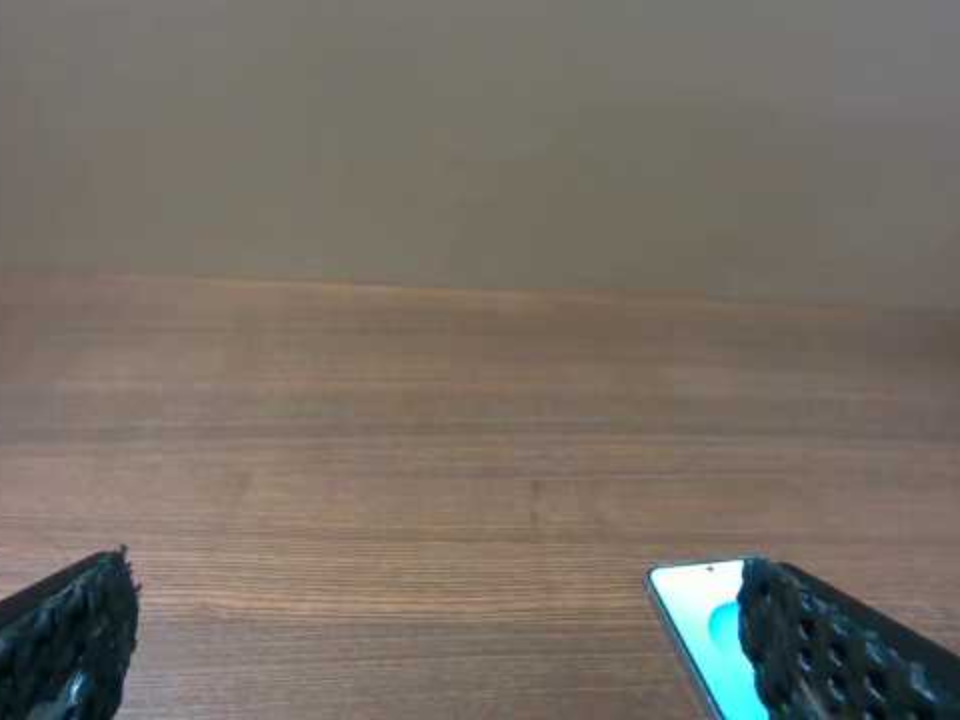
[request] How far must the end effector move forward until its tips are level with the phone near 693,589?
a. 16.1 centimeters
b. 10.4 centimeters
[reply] a.
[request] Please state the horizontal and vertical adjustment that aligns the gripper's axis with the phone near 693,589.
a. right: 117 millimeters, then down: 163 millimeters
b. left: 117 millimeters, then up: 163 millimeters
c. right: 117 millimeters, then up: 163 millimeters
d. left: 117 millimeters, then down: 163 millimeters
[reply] a.
